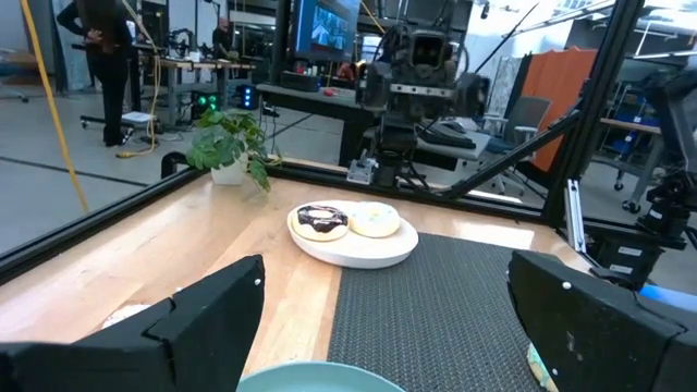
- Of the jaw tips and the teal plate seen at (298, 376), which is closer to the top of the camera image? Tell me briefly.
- The jaw tips are nearer the top of the camera image than the teal plate seen at (298, 376).
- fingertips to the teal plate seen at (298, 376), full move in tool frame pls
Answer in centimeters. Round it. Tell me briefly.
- Estimate: 5 cm left, 17 cm down and 12 cm forward.
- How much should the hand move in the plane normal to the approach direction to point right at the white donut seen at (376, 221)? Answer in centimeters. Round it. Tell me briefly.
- You'd move 3 cm right and 16 cm down.
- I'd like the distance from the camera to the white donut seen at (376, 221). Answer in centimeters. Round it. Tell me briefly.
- Maybe 53 cm.
